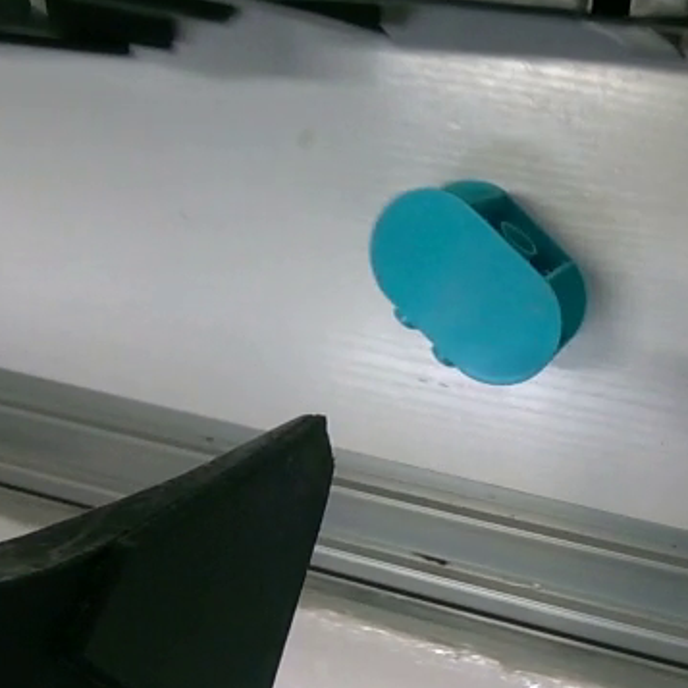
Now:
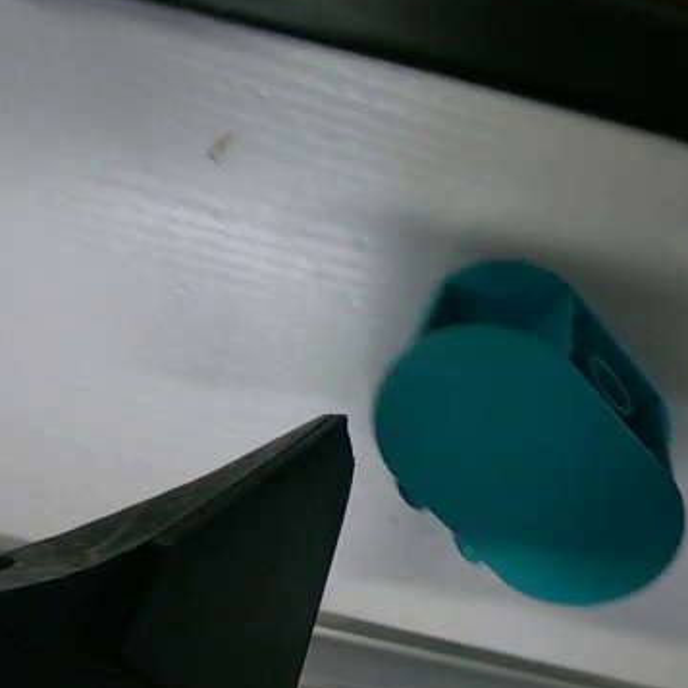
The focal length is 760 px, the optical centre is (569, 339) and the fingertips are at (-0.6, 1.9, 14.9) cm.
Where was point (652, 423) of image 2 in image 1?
[555, 266]
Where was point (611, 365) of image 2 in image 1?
[526, 232]
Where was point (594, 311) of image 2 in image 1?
[521, 205]
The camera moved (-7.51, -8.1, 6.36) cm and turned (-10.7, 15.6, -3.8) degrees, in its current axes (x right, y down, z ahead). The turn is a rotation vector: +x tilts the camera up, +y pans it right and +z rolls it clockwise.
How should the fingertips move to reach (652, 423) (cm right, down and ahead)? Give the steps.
Match in image 1: (555, 266)
Lens distortion: small
With the camera's turn undone = (555, 266) rotated by (10.7, -15.6, 3.8) degrees = (347, 103)
Shift in y = 103 - 423 = -320 px
Pixels from centre = 103 - 339 = -236 px
Depth = (focal length * move down - pixels from centre * move ahead) / shift = (760 * (-8.1) - (-236) * 6.36) / (-320) = (-6156 - (-1500.96)) / (-320) = -4655.04 / (-320) = 14.5 cm
Right of the camera = (x - centre x) * depth / focal length = (652 - 569) * 14.5 / 760 = 1.6 cm
Down from the camera = (y - centre y) * depth / focal length = (423 - 339) * 14.5 / 760 = 1.6 cm
Offset = (right, down, depth) - fingertips = (1.6, 1.6, 14.5) - (-0.6, 1.9, 14.9) = (2.2, -0.3, -0.4) cm
If I closed now, would that point be between the fingertips? maybe
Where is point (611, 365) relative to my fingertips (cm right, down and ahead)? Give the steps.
Match in image 1: (526, 232)
Lens distortion: small
With the camera's turn undone = (526, 232) rotated by (10.7, -15.6, 3.8) degrees = (315, 60)
Shift in y = 60 - 365 = -305 px
Pixels from centre = 60 - 339 = -279 px
Depth = (focal length * move down - pixels from centre * move ahead) / shift = (760 * (-8.1) - (-279) * 6.36) / (-305) = (-6156 - (-1774.44)) / (-305) = -4381.56 / (-305) = 14.4 cm
Right of the camera = (x - centre x) * depth / focal length = (611 - 569) * 14.4 / 760 = 0.8 cm
Down from the camera = (y - centre y) * depth / focal length = (365 - 339) * 14.4 / 760 = 0.5 cm
Offset = (right, down, depth) - fingertips = (0.8, 0.5, 14.4) - (-0.6, 1.9, 14.9) = (1.4, -1.4, -0.5) cm
If I closed now, would that point be between the fingertips? maybe
